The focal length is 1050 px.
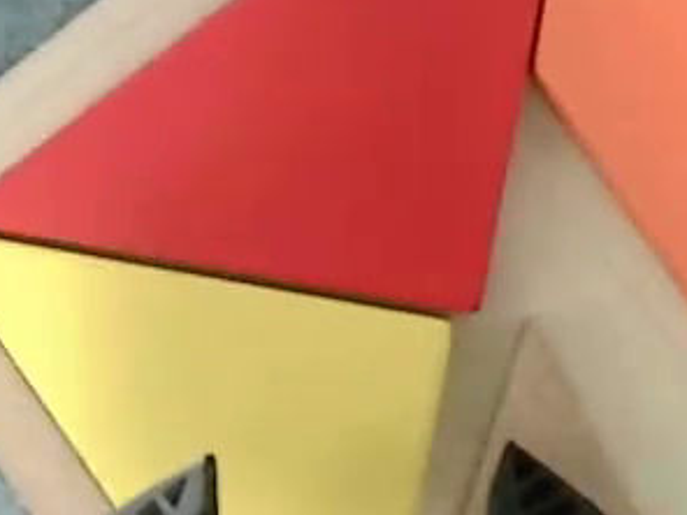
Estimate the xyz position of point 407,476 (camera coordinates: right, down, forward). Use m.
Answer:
(0.008, 0.029, 0.135)

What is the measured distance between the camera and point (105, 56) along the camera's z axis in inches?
5.51

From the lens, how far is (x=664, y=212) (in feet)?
0.43

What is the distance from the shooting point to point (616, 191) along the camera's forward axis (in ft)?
0.44

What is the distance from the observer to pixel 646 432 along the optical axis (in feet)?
0.45

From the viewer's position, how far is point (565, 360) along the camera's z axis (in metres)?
0.14

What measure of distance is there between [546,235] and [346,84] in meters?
0.03

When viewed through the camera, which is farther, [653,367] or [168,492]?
[653,367]

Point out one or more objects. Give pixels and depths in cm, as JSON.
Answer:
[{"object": "yellow triangle", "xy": [249, 395], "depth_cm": 13.7}, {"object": "red triangle", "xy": [340, 117], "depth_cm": 13.5}]

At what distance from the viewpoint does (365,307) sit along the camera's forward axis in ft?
0.44

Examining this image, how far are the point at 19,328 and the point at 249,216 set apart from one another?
0.114 ft

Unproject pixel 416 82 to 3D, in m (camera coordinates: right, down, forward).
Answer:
(0.009, -0.022, 0.135)

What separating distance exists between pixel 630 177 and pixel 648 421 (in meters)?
0.03

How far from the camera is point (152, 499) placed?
11.3 centimetres

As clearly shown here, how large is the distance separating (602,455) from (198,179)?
0.07 meters

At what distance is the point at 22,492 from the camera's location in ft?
0.47

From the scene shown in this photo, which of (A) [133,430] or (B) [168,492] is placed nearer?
(B) [168,492]
